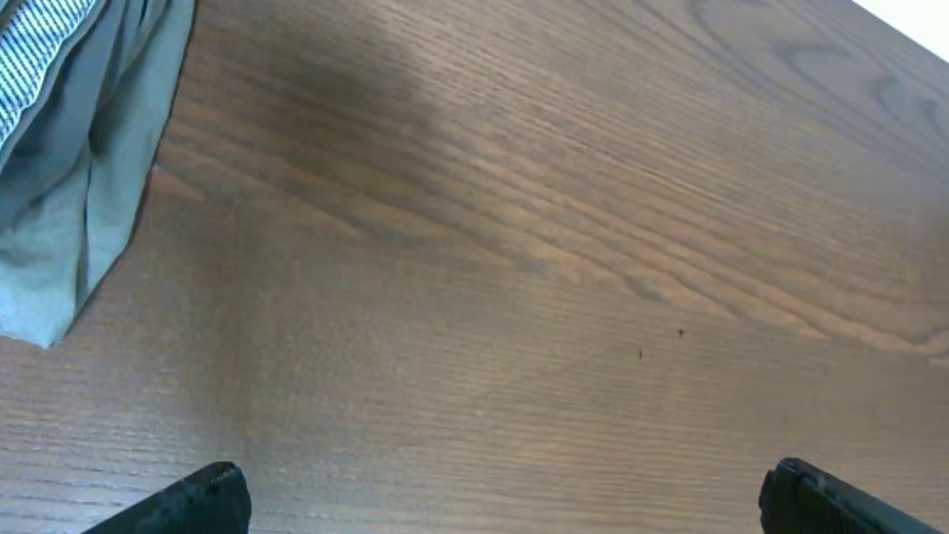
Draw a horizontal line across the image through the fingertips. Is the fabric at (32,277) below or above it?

above

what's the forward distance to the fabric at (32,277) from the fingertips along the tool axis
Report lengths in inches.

4.2 inches

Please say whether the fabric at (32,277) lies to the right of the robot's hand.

no

